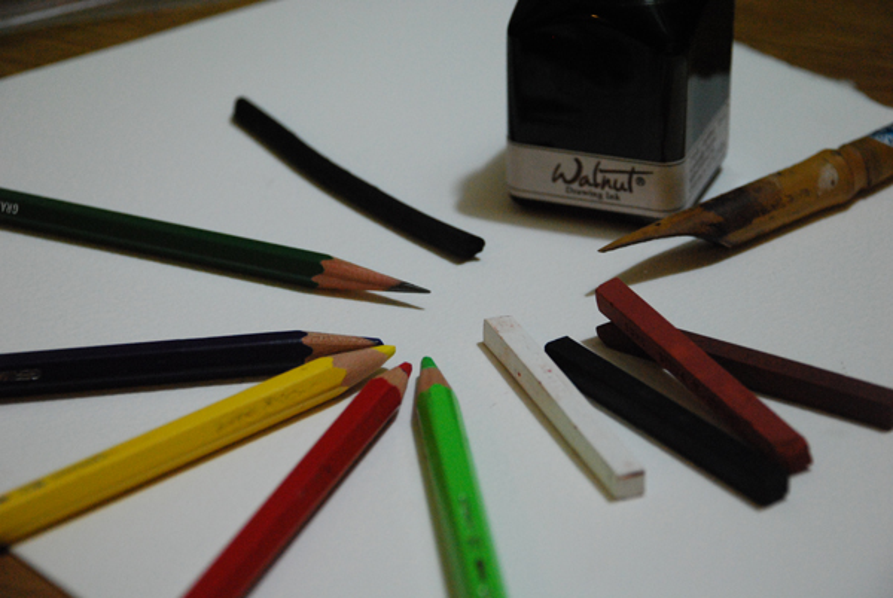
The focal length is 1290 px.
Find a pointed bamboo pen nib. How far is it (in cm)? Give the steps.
Pixel: (670, 228)
Opposite edges: (599, 250), (715, 217)
Apparent size = sqrt((715 - 599)**2 + (250 - 217)**2) = 121 px
Actual size ~ 2.5 cm
Depth = focal length * actual size / apparent size = 1290 * 2.5 / 121 = 26.7 cm
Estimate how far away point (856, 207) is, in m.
0.292
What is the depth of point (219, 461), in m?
0.226
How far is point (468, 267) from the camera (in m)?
0.278
